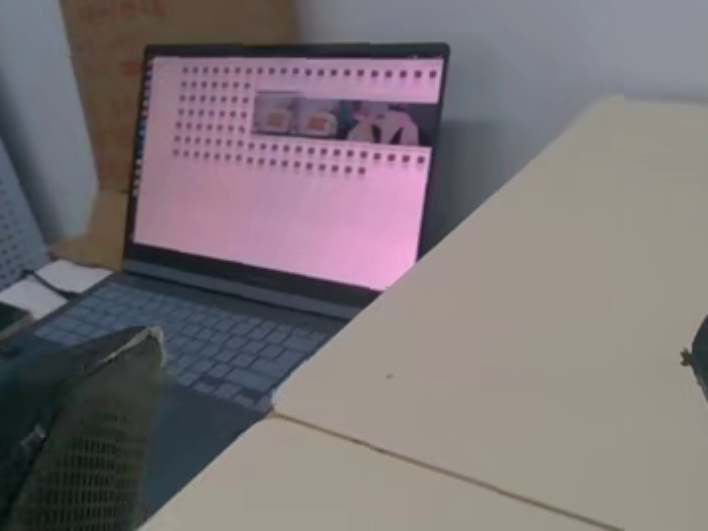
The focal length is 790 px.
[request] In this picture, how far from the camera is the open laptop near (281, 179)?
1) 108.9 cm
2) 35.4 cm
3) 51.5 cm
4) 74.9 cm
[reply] 4) 74.9 cm
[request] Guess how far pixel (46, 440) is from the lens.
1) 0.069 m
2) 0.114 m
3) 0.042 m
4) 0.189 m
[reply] 1) 0.069 m
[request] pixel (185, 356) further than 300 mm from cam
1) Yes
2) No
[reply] 1) Yes
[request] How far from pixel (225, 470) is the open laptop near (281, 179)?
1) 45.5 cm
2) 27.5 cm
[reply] 1) 45.5 cm
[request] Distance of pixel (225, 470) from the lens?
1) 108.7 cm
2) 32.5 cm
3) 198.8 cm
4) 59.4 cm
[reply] 2) 32.5 cm
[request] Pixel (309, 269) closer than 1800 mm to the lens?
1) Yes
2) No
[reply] 1) Yes
